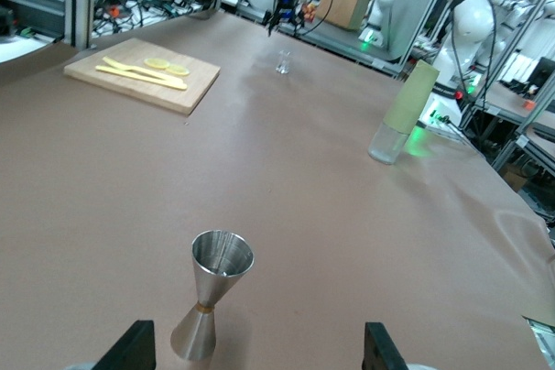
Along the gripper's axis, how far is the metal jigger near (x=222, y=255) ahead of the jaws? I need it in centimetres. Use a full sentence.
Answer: For the fingertips to be even with the metal jigger near (x=222, y=255), the arm must advance 11.7cm.
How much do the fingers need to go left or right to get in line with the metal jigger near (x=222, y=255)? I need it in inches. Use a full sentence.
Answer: The sideways correction needed to align the end effector with the metal jigger near (x=222, y=255) is 1.5in to the left.
